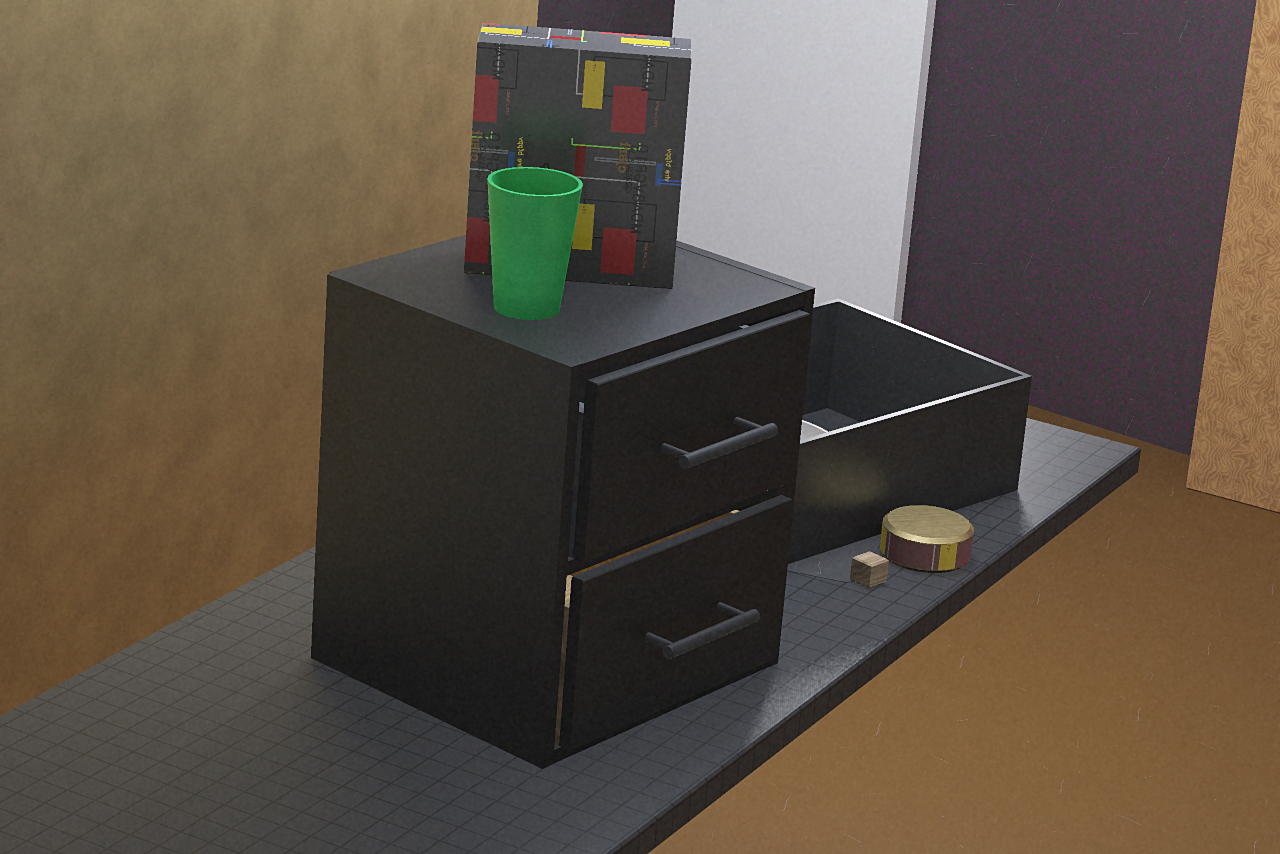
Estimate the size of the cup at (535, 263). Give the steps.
Real span ≈ 12.3 cm
Edge pixels: (535, 167), (535, 319)
Apparent span = 319 − 167 = 152 px
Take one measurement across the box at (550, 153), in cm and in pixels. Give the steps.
Real span ≈ 17.0 cm
Edge pixels: (471, 147), (682, 164)
Apparent span = √((682 − 471)² + (164 − 147)²) = 212 px
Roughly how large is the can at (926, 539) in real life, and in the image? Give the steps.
Real span ≈ 8.4 cm
Edge pixels: (881, 534), (971, 544)
Apparent span = √((971 − 881)² + (544 − 534)²) = 91 px
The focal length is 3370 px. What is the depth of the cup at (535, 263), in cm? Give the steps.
Depth = focal length × real span / apparent span = 3370 × 12.3 / 152 = 272.7 cm
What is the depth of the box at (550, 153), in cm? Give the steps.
Depth = focal length × real span / apparent span = 3370 × 17.0 / 212 = 270.2 cm
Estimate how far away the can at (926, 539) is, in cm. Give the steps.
Depth = focal length × real span / apparent span = 3370 × 8.4 / 91 = 311.1 cm
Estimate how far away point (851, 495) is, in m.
3.125
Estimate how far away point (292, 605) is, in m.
2.930
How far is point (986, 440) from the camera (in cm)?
324.4
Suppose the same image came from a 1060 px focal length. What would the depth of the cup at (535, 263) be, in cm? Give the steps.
Depth = focal length × real span / apparent span = 1060 × 12.3 / 152 = 85.8 cm
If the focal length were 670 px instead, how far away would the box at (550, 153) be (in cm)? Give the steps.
Depth = focal length × real span / apparent span = 670 × 17.0 / 212 = 53.7 cm
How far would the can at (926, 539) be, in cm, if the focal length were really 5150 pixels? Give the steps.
Depth = focal length × real span / apparent span = 5150 × 8.4 / 91 = 475.4 cm
